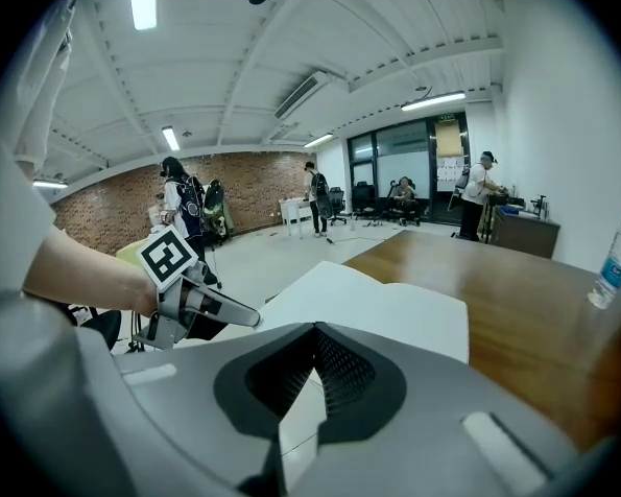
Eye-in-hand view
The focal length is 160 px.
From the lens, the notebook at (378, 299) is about 24.3 centimeters away.
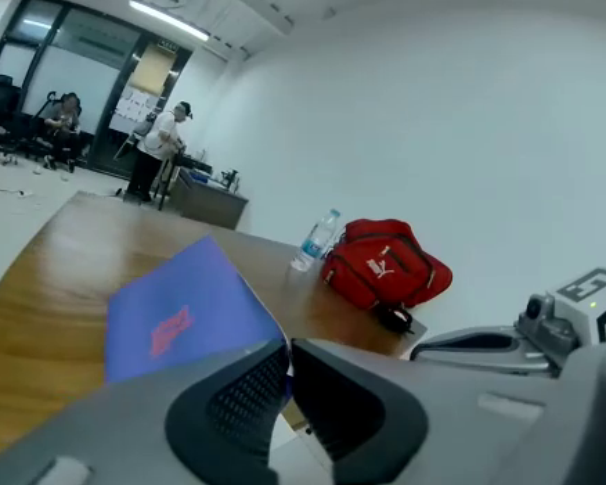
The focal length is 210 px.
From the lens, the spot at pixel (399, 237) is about 65.5 centimeters away.
